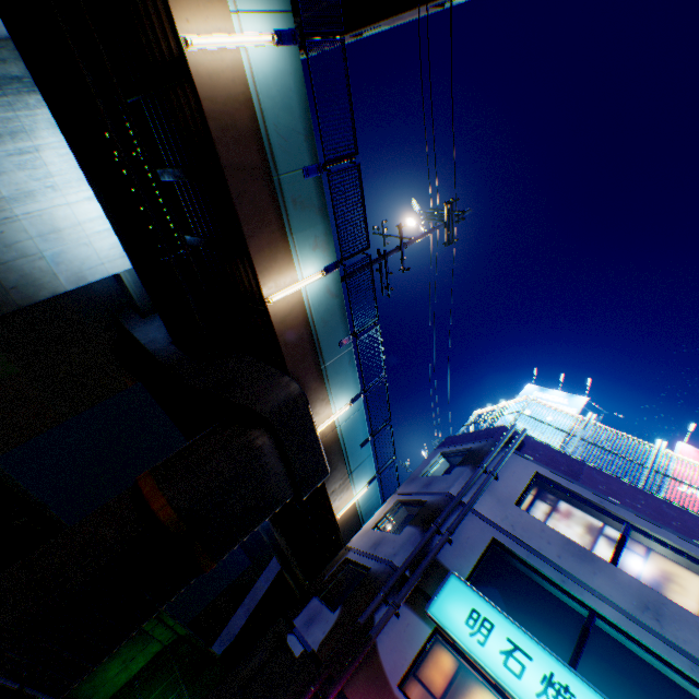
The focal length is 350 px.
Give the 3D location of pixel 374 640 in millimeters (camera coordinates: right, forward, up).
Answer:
(620, 8812, -7339)

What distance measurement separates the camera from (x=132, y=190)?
359 inches

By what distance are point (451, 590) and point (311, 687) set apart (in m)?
4.16

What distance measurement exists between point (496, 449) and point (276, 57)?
42.9ft

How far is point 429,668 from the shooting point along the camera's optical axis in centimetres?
891

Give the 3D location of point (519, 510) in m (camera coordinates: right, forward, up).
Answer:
(5.43, 11.16, -5.15)

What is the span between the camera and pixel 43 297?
12.7 metres

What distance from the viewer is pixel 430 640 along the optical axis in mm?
9359

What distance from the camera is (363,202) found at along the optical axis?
32.7ft

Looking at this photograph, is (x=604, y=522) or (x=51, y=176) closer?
(x=604, y=522)

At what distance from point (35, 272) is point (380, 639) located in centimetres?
1603

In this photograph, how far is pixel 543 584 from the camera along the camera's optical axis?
32.8 feet

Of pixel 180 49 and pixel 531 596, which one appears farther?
pixel 531 596

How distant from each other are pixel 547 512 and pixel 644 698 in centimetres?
442

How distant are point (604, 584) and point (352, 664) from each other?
6873 mm

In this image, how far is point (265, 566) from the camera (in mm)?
37719

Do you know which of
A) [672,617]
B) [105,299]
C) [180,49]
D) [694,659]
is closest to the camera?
[180,49]

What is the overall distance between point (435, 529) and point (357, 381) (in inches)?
210

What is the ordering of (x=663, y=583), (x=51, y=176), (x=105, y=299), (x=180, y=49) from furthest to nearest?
(x=105, y=299) > (x=51, y=176) > (x=663, y=583) > (x=180, y=49)

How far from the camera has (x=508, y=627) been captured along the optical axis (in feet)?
28.8

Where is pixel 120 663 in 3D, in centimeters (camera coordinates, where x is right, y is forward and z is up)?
(-1505, 2298, -2065)

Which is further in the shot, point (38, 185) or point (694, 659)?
point (38, 185)

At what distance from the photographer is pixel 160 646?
81.6 ft
